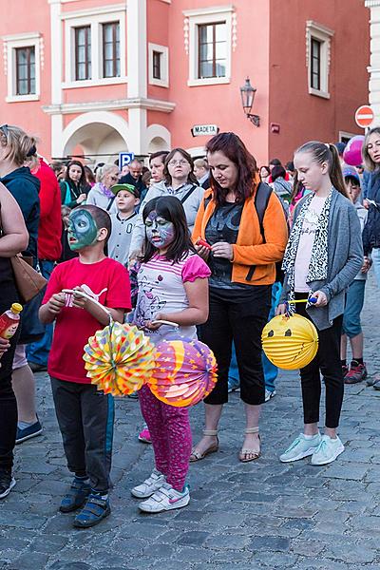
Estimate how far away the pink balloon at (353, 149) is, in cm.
979.7
